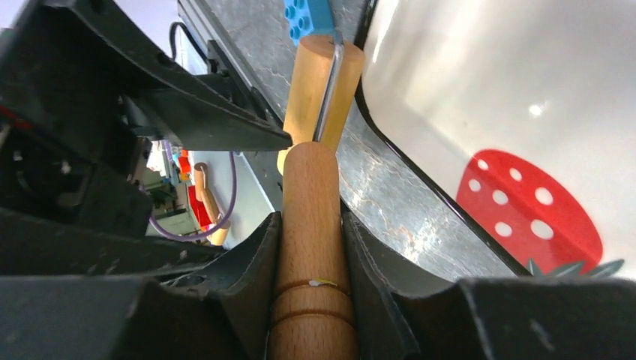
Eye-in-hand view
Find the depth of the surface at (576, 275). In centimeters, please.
Approximately 13.7 cm.
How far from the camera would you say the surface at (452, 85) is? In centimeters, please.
It's roughly 16.8 cm from the lens.
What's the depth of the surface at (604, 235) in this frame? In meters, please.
0.127 m.
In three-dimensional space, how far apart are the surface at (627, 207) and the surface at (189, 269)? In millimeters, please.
~171 mm
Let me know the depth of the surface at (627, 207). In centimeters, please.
Roughly 11.9 cm.
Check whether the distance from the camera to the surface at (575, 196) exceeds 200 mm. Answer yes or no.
no
